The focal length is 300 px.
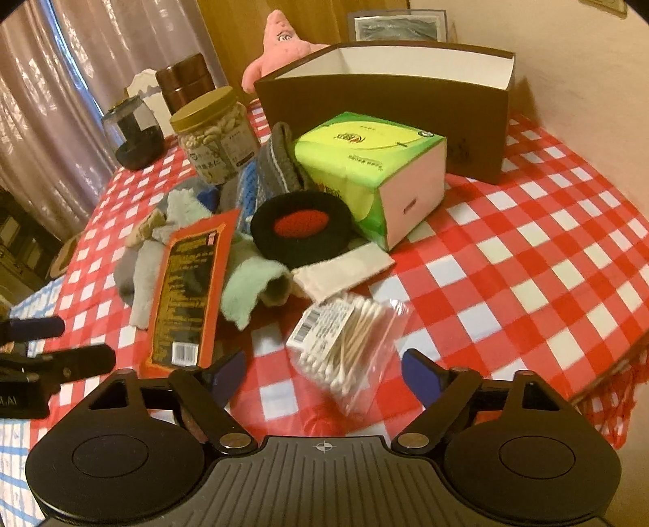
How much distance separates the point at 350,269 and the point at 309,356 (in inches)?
3.18

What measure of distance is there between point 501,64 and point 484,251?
1.182ft

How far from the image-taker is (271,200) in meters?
0.26

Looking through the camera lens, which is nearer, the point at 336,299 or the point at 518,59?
the point at 336,299

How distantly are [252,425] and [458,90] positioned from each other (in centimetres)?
35.0

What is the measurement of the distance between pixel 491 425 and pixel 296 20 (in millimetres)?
809

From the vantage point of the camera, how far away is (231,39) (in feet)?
1.73

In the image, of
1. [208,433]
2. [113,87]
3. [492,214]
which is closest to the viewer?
[208,433]

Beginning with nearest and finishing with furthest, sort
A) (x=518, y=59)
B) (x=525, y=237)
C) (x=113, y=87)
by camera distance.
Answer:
(x=525, y=237)
(x=518, y=59)
(x=113, y=87)

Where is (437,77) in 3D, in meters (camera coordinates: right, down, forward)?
(0.202, -0.359, 0.423)

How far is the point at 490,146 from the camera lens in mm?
266

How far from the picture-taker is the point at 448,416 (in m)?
0.07

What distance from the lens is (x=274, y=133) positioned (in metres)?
0.27

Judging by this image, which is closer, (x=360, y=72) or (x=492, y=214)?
(x=492, y=214)

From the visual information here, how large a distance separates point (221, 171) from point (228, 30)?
47.8 centimetres

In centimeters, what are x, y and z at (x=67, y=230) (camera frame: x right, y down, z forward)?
(-178.7, -34.5, 153.9)

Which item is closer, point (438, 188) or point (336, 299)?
point (336, 299)

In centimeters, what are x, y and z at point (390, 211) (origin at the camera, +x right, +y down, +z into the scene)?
(5.4, -5.5, 23.8)

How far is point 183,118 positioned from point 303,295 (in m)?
0.26

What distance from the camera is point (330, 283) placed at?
226mm

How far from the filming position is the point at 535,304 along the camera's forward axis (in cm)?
20.5

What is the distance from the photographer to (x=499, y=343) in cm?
19.7

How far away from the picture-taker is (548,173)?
0.29m
